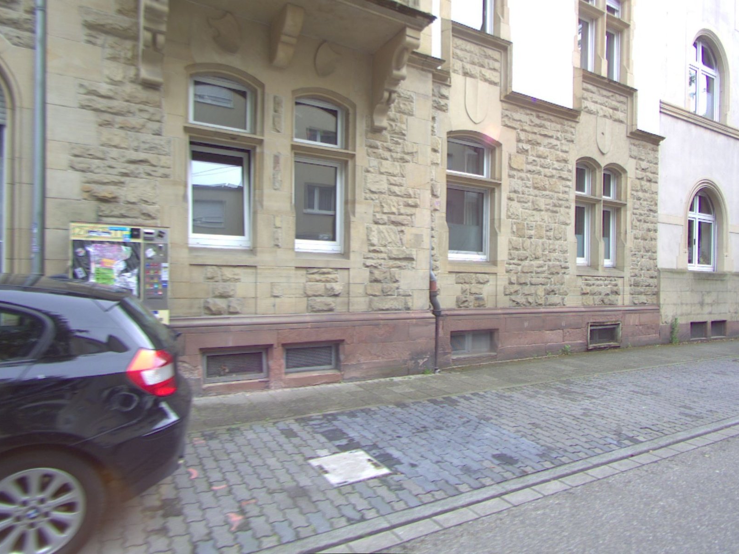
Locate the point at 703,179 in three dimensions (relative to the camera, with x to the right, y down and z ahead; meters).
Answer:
(8.46, -2.36, 11.72)

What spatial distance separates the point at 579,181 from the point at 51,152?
9220 millimetres

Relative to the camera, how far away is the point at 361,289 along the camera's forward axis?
638 centimetres

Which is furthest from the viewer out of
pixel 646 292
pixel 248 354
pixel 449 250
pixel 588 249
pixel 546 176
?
pixel 646 292

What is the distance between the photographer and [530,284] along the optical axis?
8.49 m

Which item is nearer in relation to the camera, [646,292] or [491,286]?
[491,286]

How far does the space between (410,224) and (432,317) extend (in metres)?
1.39

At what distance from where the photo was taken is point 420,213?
272 inches

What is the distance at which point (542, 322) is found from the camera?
8574 millimetres

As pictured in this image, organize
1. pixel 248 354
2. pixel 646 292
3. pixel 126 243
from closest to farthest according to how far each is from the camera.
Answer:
1. pixel 126 243
2. pixel 248 354
3. pixel 646 292

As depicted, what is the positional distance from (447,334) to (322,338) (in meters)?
2.52

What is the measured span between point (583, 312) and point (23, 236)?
913 cm

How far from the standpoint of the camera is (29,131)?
14.9 ft

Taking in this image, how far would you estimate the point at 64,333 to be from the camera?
2.41m

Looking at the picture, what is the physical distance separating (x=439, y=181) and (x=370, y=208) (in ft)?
5.04

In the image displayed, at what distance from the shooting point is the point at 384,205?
257 inches

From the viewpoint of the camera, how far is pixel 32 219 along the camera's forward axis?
4.58 metres

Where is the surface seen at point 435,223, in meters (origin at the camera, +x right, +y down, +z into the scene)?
(1.05, -0.83, 7.32)

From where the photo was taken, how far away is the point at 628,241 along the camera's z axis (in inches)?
398

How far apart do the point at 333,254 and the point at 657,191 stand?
8483 millimetres

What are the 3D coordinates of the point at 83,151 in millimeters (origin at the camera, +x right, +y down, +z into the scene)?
(-2947, -1242, 4635)

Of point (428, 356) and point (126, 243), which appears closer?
point (126, 243)

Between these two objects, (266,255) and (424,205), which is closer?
(266,255)
